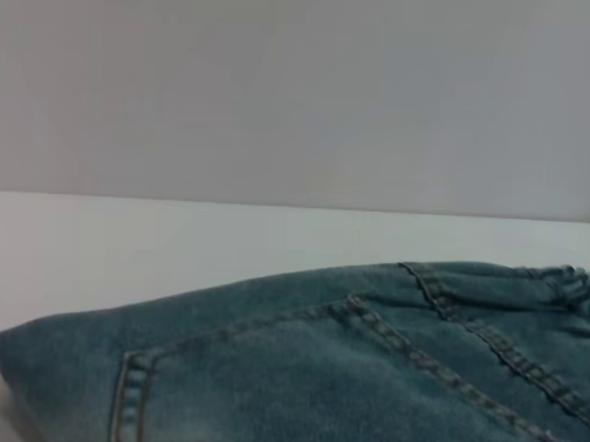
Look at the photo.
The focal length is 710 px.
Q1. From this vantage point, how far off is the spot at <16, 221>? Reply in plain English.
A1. The spot at <16, 221> has a depth from the camera of 15.1 in.

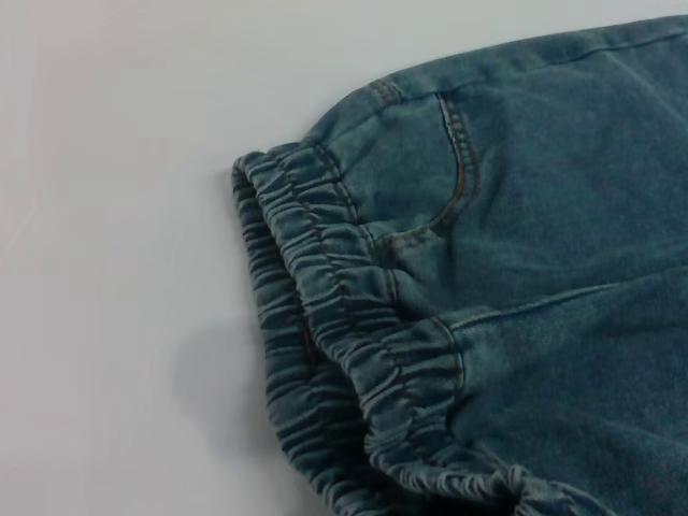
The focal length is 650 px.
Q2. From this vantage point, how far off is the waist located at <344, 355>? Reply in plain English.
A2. The waist located at <344, 355> has a depth from the camera of 9.5 in.

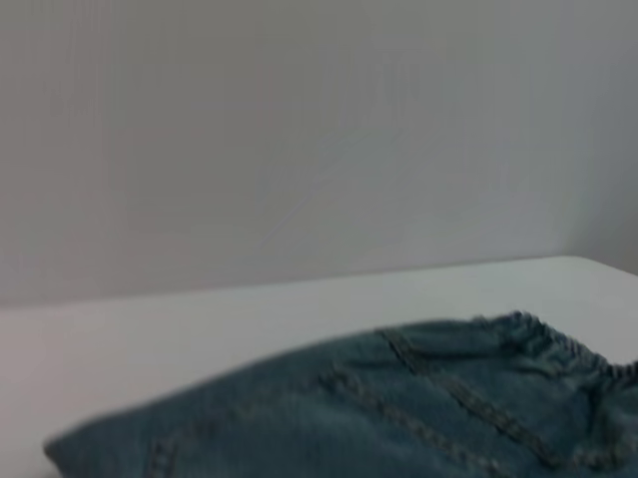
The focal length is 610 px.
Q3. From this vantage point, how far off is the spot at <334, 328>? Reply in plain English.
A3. The spot at <334, 328> has a depth from the camera of 18.9 in.

